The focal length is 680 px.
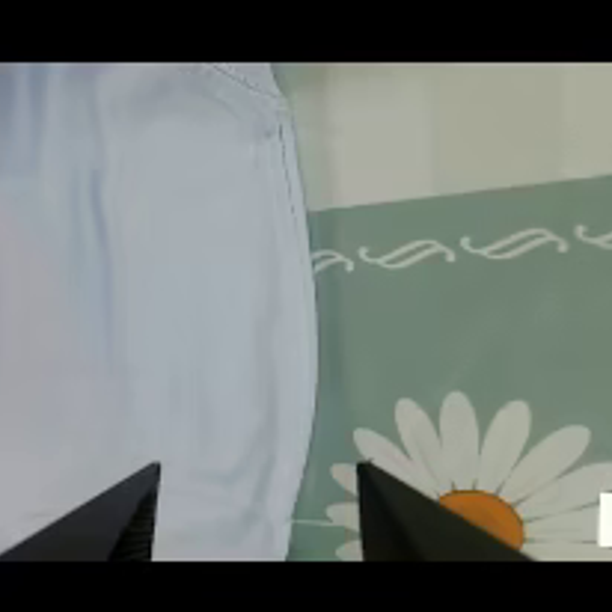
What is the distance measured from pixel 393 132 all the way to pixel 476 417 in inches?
4.47

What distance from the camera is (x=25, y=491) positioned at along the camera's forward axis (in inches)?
13.84

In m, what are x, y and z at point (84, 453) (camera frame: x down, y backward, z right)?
(0.074, -0.331, -0.111)

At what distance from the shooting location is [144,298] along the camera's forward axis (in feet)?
0.966

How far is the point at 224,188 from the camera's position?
26.8 centimetres

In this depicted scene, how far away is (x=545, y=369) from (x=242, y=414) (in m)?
0.124

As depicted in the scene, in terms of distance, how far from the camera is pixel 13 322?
31.8 centimetres

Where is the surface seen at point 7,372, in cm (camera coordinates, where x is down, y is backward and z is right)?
(3.3, -33.0, -14.9)

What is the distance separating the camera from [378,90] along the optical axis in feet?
0.793

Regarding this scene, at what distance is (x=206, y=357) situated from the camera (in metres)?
0.296

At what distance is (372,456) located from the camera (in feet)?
0.938

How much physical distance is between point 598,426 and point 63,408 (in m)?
0.238

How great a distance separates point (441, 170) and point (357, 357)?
3.13 inches

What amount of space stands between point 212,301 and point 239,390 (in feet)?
0.135

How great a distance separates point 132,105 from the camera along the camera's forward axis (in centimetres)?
26.5

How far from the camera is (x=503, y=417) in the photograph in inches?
10.54

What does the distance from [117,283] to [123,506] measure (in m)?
0.159

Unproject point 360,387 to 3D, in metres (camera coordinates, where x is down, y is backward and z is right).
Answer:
(0.034, -0.281, 0.023)
